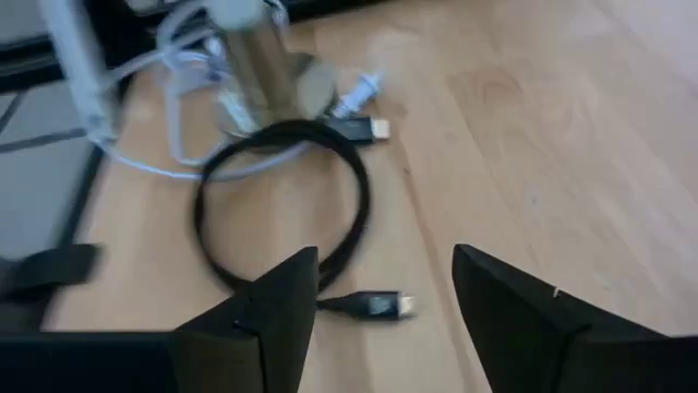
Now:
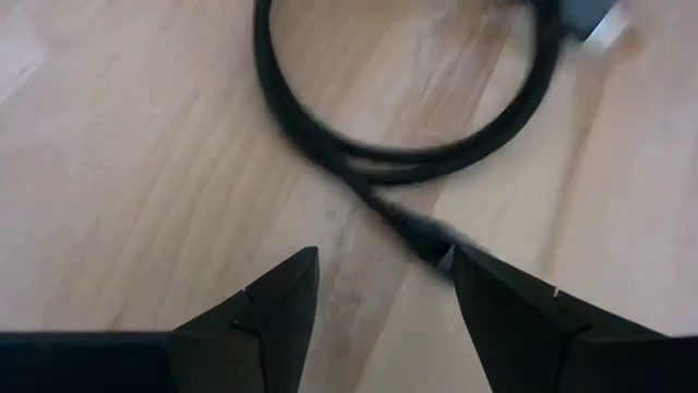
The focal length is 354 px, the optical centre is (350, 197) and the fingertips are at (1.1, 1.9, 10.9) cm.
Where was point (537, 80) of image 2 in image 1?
[361, 174]
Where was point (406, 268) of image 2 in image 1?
[359, 330]
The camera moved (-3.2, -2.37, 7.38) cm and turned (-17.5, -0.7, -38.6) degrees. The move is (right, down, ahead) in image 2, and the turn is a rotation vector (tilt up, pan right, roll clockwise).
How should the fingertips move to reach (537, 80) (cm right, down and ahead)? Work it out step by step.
Same point in image 1: (361, 174)
Lens distortion: small
With the camera's turn undone = (361, 174) rotated by (17.5, 0.7, 38.6) degrees = (415, 83)
Disparity in x = 415 - 537 = -122 px
Pixels from centre = 415 - 350 = 65 px
Depth = (focal length * move right - pixels from centre * move ahead) / disparity = (354 * (-3.2) - 65 * 7.38) / (-122) = (-1132.8 - 479.7) / (-122) = -1612.5 / (-122) = 13.2 cm
Right of the camera = (x - centre x) * depth / focal length = (537 - 350) * 13.2 / 354 = 7.0 cm
Down from the camera = (y - centre y) * depth / focal length = (80 - 197) * 13.2 / 354 = -4.4 cm
From the fingertips = (right, down, depth) - fingertips = (7.0, -4.4, 13.2) - (1.1, 1.9, 10.9) = (5.9, -6.3, 2.3) cm
Between the fingers? no
